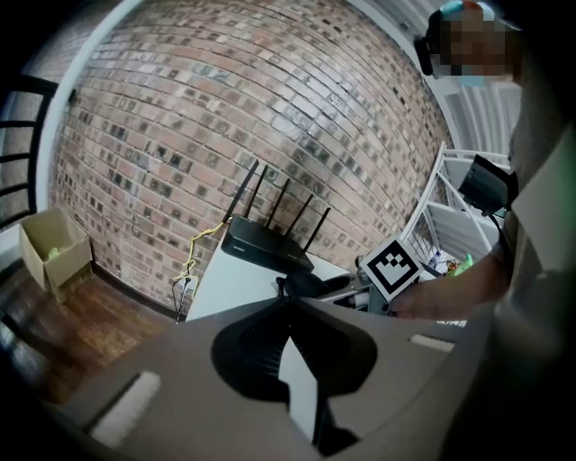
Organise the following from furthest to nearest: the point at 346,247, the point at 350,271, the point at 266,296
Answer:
the point at 350,271, the point at 346,247, the point at 266,296

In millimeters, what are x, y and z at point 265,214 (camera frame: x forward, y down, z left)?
(530, -56, 83)

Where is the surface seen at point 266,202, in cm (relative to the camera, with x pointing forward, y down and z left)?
(51.3, -10.3, 7.8)

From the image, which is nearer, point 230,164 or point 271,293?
point 271,293

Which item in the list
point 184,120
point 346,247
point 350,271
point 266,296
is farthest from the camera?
point 350,271

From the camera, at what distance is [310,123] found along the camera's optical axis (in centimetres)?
44.5

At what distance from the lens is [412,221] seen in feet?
2.28

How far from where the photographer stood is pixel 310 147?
0.48m

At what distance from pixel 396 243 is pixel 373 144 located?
62.1 cm

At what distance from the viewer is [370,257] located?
0.16 metres

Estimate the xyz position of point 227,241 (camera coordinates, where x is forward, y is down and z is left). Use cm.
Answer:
(26.7, 2.7, 12.3)

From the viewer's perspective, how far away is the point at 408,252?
0.471 feet

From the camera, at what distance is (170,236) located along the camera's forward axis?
1.510 feet

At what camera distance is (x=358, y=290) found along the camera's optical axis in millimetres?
170

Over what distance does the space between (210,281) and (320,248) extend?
1.770 feet

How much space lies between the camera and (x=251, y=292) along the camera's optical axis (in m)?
0.23

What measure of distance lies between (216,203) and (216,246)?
0.17 metres

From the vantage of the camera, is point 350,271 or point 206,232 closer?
point 206,232

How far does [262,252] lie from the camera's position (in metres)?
0.29

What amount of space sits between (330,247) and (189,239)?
64.3 cm

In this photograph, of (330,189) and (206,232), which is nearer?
(206,232)

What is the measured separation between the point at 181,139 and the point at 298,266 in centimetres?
58.0

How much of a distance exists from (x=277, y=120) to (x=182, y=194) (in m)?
0.45
